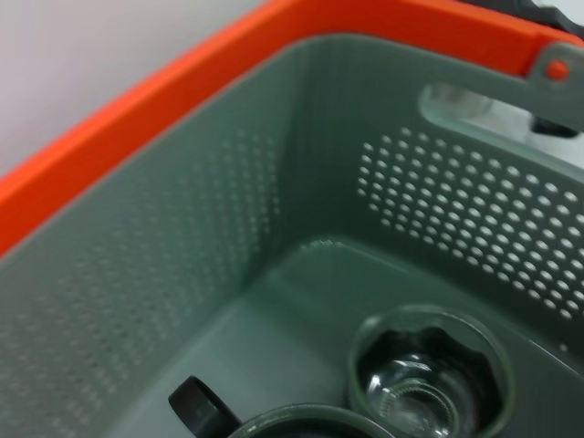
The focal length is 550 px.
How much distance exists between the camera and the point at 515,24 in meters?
0.246

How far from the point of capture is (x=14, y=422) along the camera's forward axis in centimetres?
25.4

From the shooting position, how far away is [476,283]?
0.360 m

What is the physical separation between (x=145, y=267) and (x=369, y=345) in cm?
11.7

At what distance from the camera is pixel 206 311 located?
1.153 feet

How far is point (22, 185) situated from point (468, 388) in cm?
22.2

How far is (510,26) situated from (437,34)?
1.28 inches

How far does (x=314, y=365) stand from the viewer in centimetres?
34.9

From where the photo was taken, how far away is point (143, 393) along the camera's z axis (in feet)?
1.102

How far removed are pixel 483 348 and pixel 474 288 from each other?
0.324 feet

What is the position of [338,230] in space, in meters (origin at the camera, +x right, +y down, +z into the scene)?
(0.037, 0.006, 0.395)

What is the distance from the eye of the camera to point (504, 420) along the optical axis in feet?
0.785

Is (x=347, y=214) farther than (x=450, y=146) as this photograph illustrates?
Yes

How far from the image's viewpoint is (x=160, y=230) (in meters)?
0.270

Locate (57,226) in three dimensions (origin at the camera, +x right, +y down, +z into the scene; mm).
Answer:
(-89, 2, 218)

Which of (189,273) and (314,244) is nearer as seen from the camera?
(189,273)

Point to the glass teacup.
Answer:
(424, 384)

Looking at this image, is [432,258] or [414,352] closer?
[414,352]
